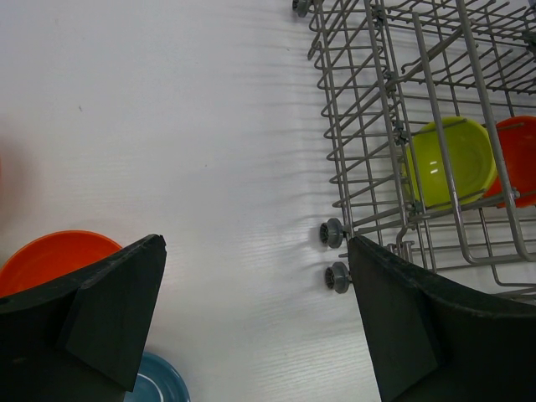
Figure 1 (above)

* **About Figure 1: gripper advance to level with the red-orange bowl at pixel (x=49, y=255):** 0.067 meters
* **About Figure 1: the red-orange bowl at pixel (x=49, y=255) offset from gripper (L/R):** left: 0.191 meters
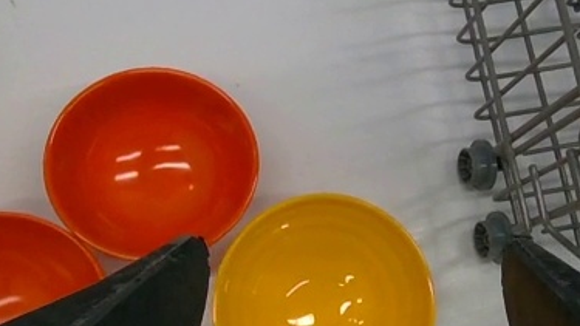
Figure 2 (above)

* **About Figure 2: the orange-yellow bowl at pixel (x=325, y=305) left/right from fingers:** left: 0.026 meters
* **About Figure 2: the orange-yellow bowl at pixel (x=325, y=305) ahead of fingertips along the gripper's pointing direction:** 0.086 meters
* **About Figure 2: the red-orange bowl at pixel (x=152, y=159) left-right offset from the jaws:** left: 0.127 meters
